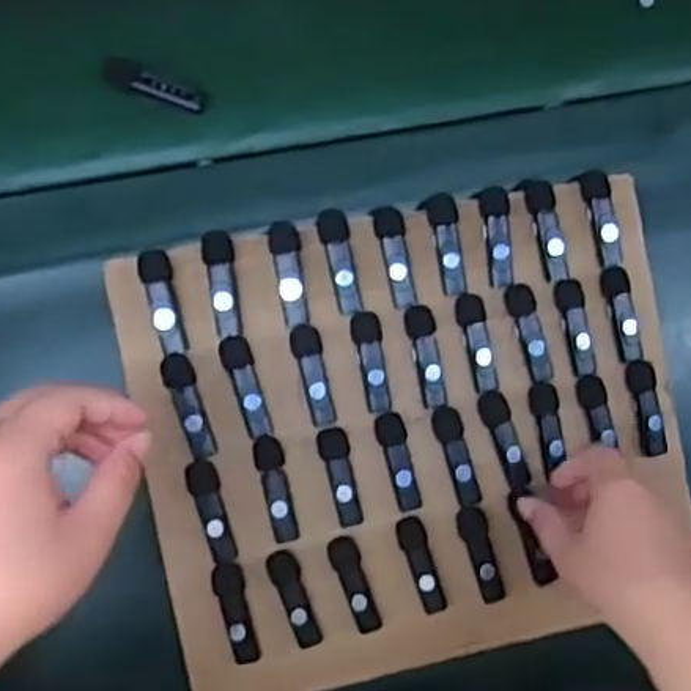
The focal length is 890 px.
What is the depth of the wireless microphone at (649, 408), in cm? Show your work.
Edge pixels: (636, 359), (657, 456)
Real size across the view ≈ 6.7 cm
Apparent size = √((657 - 636)² + (456 - 359)²) = 99 px
Depth = focal length × real size / apparent size = 890 × 6.7 / 99 = 60.2 cm
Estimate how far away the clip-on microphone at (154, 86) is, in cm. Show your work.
Edge pixels: (101, 67), (206, 101)
Real size across the view ≈ 7.2 cm
Apparent size = √((206 - 101)² + (101 - 67)²) = 110 px
Depth = focal length × real size / apparent size = 890 × 7.2 / 110 = 58.3 cm
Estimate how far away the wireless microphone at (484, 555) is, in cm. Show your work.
Edge pixels: (468, 507), (492, 603)
Real size across the view ≈ 6.5 cm
Apparent size = √((492 - 468)² + (603 - 507)²) = 99 px
Depth = focal length × real size / apparent size = 890 × 6.5 / 99 = 58.4 cm
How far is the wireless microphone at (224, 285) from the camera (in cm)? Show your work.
Edge pixels: (214, 231), (233, 336)
Real size across the view ≈ 6.7 cm
Apparent size = √((233 - 214)² + (336 - 231)²) = 107 px
Depth = focal length × real size / apparent size = 890 × 6.7 / 107 = 55.7 cm
